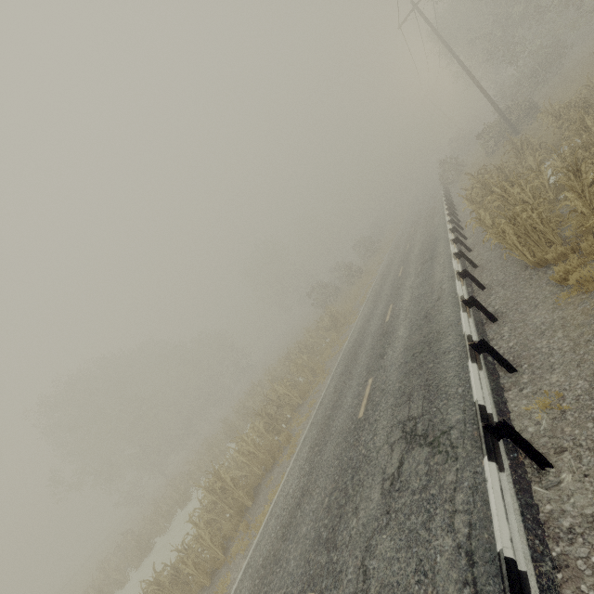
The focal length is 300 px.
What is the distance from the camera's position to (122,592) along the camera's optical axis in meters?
18.1

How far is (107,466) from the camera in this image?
106ft

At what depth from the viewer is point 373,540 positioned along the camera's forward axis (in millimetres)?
4926

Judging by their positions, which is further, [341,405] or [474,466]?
[341,405]

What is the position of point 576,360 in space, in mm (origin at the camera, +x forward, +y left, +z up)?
(4746, -4472, -1016)

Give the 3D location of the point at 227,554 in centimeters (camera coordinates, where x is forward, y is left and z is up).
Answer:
(945, 220, -820)

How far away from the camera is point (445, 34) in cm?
3444

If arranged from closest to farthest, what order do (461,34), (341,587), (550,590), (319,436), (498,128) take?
(550,590), (341,587), (319,436), (498,128), (461,34)

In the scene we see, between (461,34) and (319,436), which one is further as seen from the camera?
(461,34)

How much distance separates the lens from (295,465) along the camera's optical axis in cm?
988

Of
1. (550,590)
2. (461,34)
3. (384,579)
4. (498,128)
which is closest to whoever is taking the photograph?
(550,590)

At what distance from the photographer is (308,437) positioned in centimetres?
1077

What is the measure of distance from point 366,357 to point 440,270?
16.7 feet

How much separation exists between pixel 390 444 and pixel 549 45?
3254cm

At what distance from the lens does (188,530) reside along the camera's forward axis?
17.8 m

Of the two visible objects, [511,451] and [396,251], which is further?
[396,251]

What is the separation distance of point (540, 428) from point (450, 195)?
1085 inches

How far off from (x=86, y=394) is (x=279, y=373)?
2173cm

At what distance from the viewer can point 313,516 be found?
677 centimetres

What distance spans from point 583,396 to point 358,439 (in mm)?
4812

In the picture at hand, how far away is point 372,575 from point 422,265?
13831mm

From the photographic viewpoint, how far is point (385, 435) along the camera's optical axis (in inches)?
271
